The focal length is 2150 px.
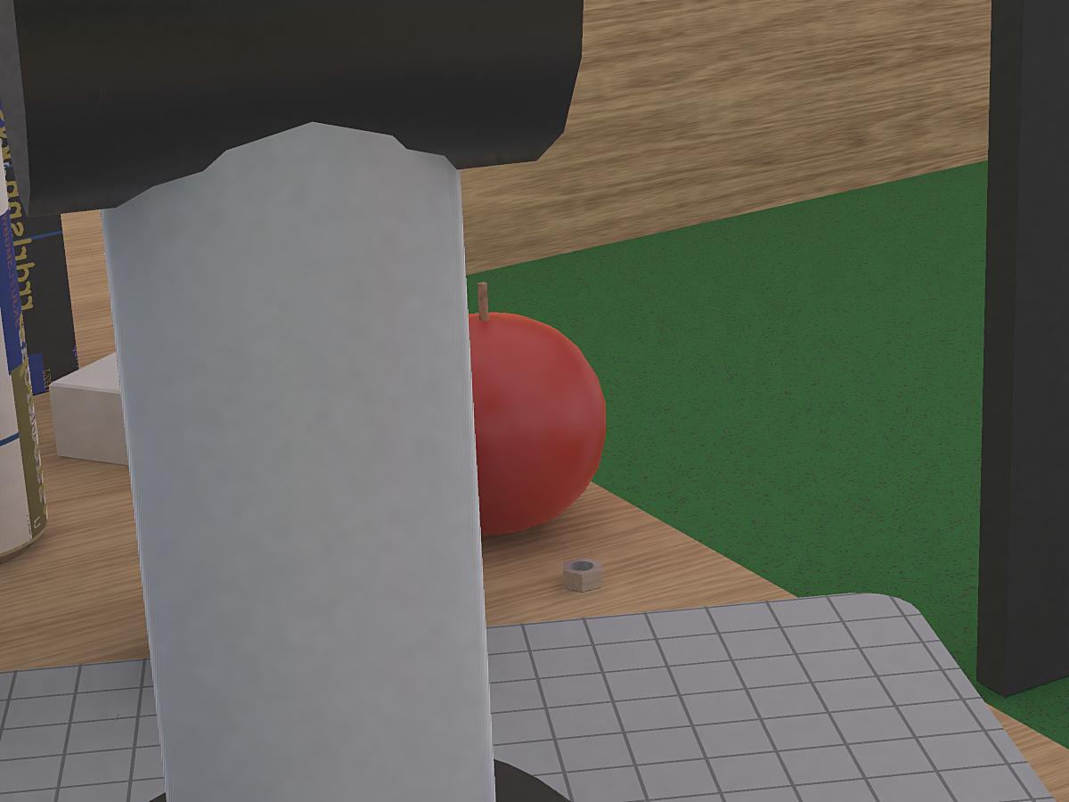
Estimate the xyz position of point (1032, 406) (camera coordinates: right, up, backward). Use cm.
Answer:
(41.9, -0.5, -181.1)

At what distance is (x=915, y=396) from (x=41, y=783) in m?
2.289

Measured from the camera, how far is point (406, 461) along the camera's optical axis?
314 mm

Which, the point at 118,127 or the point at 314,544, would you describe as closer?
the point at 118,127

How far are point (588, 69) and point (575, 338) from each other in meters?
0.575

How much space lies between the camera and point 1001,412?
5.951 ft

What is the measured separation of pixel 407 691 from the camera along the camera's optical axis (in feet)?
1.066

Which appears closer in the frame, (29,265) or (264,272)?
(264,272)

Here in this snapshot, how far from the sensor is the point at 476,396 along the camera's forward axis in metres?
0.553

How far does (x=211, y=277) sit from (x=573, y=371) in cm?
27.2

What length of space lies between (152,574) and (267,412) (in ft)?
0.125

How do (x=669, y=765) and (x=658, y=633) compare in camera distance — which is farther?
(x=658, y=633)

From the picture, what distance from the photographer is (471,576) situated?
33.4cm

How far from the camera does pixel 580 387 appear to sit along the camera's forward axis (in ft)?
1.857

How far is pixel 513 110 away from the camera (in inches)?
11.89

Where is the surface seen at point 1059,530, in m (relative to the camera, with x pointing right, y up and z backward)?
(0.456, -0.112, -1.866)

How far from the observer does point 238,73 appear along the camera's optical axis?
282mm
